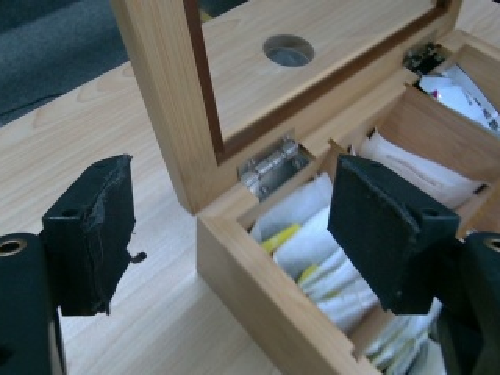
The distance separating the compartmented wooden box @ (x=233, y=105) and the hinge @ (x=266, y=172) is roughly 0.140 m.
Measured from the camera, the farther of the lid @ (x=286, y=47) and the compartmented wooden box @ (x=233, y=105) is the lid.
The estimated depth of the hinge @ (x=266, y=172) from the camera is 0.162 m.
The hinge @ (x=266, y=172) measures 0.018 m across.
